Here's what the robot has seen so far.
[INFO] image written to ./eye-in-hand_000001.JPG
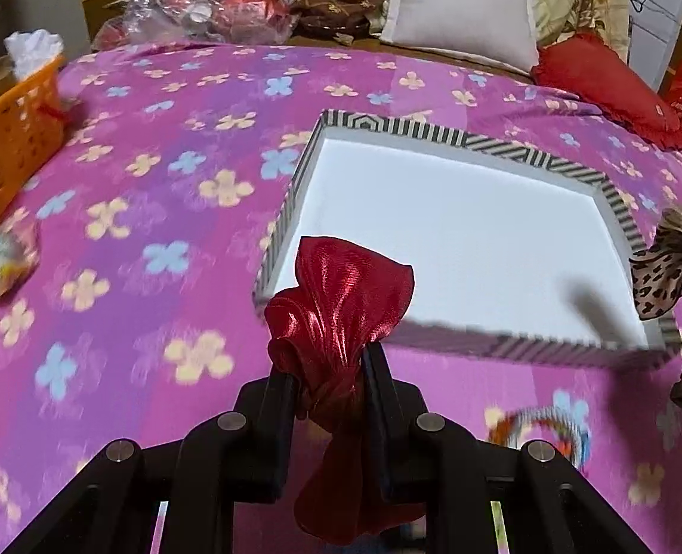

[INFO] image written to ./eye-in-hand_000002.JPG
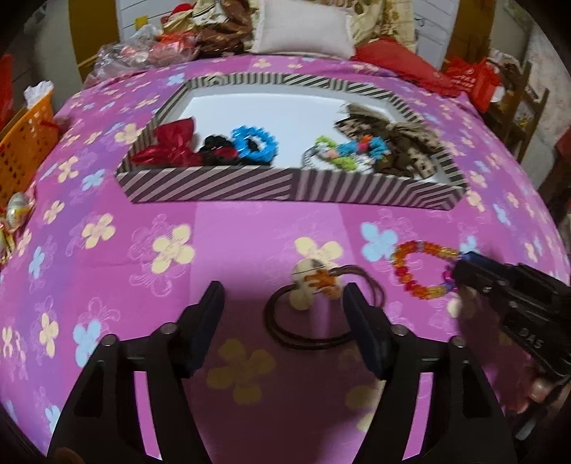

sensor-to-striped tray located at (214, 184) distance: 15.5 cm
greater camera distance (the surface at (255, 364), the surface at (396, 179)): the surface at (396, 179)
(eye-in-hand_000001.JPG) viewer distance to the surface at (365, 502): 8.7 cm
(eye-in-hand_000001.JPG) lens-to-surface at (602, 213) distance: 33.1 cm
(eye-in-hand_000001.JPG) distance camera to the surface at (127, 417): 18.3 cm
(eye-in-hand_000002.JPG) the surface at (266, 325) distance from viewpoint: 12.5 cm
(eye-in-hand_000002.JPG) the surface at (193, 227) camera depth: 16.0 cm
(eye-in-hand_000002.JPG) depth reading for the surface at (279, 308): 13.2 cm
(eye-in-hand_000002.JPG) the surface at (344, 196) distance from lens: 17.1 cm
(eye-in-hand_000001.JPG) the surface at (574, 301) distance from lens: 26.1 cm
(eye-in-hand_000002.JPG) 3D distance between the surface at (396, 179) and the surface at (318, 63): 45.8 cm
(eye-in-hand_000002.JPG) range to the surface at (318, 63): 41.5 cm
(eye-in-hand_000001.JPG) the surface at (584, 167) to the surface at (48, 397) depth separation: 15.0 cm
